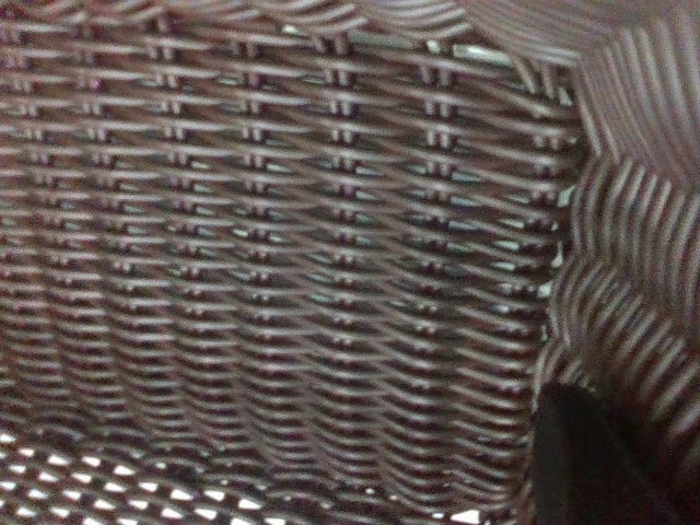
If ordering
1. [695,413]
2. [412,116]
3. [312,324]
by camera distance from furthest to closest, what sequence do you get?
[312,324], [412,116], [695,413]

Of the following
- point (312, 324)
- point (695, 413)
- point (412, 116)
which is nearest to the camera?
point (695, 413)

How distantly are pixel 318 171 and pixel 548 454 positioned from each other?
0.280 feet

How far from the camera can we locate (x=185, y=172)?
0.581ft

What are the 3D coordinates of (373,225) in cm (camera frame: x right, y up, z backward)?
(0.7, 1.0, -16.4)

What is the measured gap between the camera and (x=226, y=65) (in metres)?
0.161

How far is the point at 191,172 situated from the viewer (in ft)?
0.580

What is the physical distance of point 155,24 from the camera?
163 mm

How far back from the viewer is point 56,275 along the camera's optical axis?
8.12 inches

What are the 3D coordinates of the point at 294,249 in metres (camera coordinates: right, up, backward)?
(-0.013, 0.005, -0.175)

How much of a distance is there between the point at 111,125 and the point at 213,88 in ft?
0.107

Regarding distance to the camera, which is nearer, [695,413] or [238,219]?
[695,413]

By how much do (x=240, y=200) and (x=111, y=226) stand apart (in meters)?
0.042

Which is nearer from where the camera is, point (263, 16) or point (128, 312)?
point (263, 16)

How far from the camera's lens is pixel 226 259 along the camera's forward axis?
184 mm

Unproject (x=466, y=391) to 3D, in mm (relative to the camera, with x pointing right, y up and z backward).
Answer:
(33, -33, -180)

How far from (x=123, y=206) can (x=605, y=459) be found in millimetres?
141

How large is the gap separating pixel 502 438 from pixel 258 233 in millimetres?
87

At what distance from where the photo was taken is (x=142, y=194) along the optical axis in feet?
0.601

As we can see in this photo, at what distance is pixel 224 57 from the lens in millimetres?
161

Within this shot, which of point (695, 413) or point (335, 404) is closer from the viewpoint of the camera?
point (695, 413)

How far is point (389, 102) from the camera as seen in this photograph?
151mm

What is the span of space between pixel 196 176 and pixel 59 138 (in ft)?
0.135
